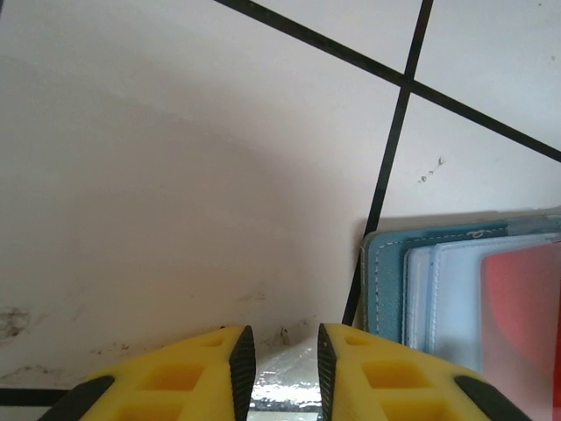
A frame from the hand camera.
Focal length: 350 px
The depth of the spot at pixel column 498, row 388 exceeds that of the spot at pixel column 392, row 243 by 0.9 inches.
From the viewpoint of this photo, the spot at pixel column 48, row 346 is 3.0 inches away.
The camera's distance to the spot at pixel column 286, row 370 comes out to 3.8 inches.
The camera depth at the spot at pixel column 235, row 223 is 3.5 inches.
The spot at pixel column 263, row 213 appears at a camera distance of 3.6 inches.
